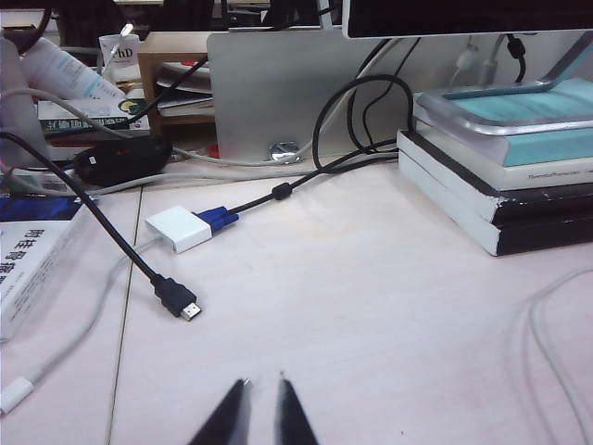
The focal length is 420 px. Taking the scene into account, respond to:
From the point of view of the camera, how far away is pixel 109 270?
0.37 meters

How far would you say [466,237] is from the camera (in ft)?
1.37

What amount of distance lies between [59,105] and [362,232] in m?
0.40

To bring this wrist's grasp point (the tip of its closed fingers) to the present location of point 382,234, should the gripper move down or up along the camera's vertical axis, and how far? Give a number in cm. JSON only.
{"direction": "up", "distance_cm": 2.8}

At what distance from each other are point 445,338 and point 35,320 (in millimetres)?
305

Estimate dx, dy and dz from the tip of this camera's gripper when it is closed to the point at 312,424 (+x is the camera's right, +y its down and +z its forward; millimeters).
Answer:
(14, 79, 152)

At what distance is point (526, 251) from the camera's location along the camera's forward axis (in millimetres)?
394

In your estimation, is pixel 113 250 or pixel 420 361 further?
pixel 113 250

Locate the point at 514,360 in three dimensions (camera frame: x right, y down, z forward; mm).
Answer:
(143, 93, 287)

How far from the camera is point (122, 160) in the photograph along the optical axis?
19.50 inches

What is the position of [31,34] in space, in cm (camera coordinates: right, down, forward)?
(-33.5, -23.2, 51.4)

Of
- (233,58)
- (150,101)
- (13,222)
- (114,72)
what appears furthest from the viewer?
(114,72)

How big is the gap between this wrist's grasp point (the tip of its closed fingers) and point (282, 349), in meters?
0.21

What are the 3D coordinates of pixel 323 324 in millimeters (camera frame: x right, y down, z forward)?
(15, 75, 316)

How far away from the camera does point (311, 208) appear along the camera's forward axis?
470 mm

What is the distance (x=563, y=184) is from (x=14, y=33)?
631 millimetres

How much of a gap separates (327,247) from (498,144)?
18.5cm

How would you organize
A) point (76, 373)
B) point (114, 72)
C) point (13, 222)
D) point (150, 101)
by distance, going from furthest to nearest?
point (114, 72) > point (150, 101) > point (13, 222) > point (76, 373)

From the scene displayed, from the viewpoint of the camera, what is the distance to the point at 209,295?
0.34 m

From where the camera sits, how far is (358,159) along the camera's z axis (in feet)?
1.89

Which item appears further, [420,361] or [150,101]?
[150,101]

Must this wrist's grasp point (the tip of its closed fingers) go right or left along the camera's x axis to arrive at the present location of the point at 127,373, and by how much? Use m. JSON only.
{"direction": "left", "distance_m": 0.107}

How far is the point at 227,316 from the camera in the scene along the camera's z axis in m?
0.32

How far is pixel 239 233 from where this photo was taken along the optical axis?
16.74 inches

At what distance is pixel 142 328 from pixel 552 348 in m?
0.29

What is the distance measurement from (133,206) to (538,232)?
41.5 cm
